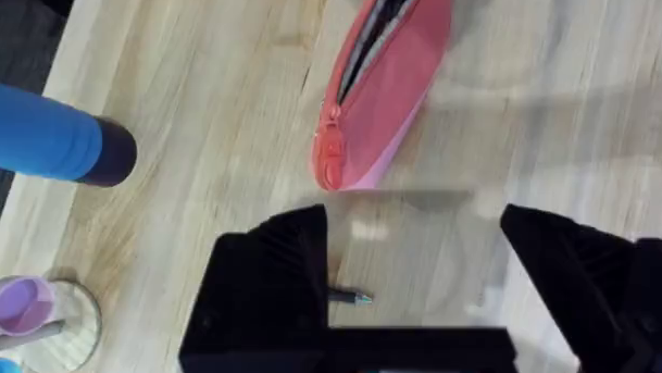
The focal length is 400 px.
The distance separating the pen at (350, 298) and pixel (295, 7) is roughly 0.325 meters.
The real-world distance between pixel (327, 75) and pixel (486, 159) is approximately 0.189 meters.
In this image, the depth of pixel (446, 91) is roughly 0.415 meters.
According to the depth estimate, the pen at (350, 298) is 0.394 meters from the camera.
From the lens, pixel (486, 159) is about 0.402 meters away.
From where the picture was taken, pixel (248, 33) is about 0.453 meters away.
